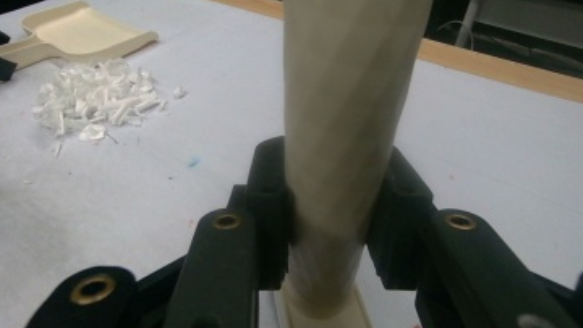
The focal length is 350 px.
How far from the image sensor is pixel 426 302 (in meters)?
0.074

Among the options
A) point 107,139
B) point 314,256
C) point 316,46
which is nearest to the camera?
point 316,46

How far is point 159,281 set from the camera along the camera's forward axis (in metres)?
0.068

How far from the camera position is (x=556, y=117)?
33.5 cm

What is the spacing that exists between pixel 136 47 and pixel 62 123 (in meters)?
0.154

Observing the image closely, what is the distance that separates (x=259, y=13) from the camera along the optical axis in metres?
0.546

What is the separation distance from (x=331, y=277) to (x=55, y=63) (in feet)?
1.459

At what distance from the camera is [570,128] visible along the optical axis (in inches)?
12.68

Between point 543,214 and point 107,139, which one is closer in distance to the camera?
point 543,214

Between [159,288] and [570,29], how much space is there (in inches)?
70.53

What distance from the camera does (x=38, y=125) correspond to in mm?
328

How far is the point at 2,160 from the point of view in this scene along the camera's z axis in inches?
11.63

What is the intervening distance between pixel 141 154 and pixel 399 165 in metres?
0.262

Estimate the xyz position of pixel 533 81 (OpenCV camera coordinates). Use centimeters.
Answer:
(28.5, -9.8, 40.8)

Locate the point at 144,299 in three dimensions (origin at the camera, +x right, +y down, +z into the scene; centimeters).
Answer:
(-2.7, 2.5, 6.4)

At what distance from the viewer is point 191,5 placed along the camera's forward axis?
528 millimetres

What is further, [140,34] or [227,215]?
[140,34]

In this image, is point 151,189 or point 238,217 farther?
point 151,189

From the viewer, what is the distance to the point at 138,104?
0.337m

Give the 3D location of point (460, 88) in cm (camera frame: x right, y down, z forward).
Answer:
(17.9, -8.1, 36.8)

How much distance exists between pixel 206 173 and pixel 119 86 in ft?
0.453

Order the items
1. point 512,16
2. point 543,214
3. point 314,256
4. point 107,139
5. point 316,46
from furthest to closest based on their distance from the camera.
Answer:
point 512,16
point 107,139
point 543,214
point 314,256
point 316,46

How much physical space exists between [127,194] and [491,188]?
0.920ft
